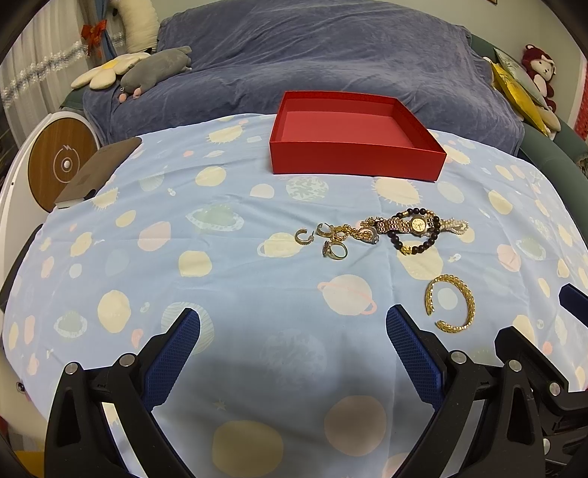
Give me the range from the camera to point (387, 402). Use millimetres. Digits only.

131

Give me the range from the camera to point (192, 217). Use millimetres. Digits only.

254

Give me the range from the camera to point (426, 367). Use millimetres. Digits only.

65

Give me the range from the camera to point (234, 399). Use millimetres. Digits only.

137

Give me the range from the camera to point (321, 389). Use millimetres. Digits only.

142

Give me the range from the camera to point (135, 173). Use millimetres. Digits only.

329

